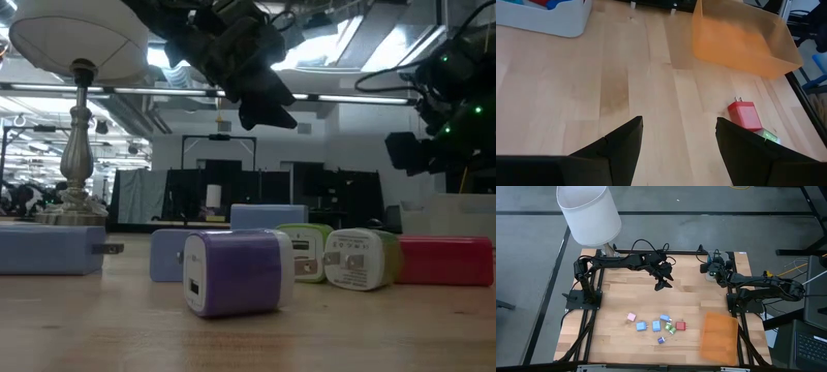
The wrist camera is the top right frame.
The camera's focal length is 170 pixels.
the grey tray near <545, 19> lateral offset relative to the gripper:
left: 0.21 m
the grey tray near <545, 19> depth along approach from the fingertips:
0.21 m
